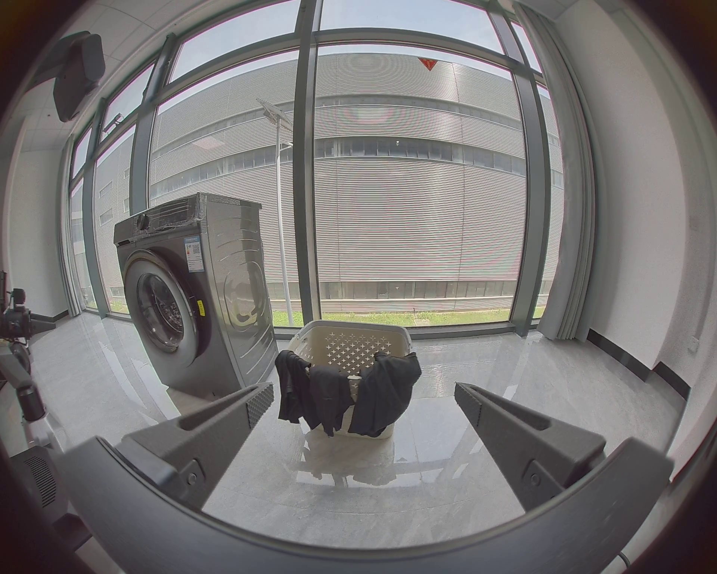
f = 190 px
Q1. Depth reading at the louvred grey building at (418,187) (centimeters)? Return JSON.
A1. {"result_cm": 102.1}

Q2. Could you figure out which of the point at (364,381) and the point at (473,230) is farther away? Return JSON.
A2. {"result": "point at (473,230)"}

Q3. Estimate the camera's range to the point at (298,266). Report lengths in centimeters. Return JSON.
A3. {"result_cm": 100.9}

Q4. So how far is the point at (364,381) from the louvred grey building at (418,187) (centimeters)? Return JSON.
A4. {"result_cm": 104.4}

